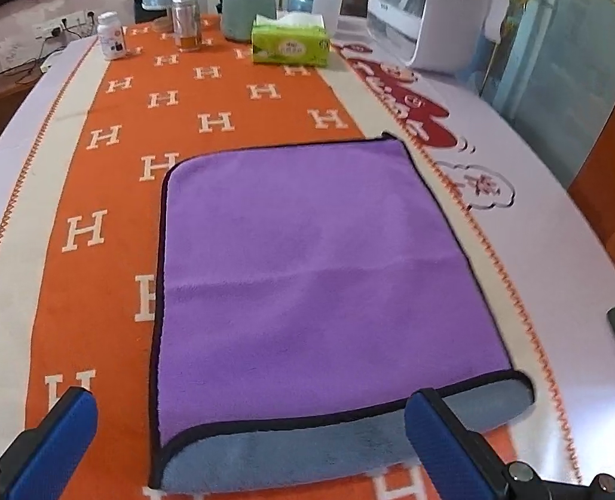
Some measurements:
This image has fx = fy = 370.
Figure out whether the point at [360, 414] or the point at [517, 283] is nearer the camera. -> the point at [360, 414]
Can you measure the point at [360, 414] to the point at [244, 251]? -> 0.165 m
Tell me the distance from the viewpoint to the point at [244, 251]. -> 0.313 m
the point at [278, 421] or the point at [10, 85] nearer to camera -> the point at [278, 421]
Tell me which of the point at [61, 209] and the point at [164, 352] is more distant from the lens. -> the point at [61, 209]
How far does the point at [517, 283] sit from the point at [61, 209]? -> 0.489 m
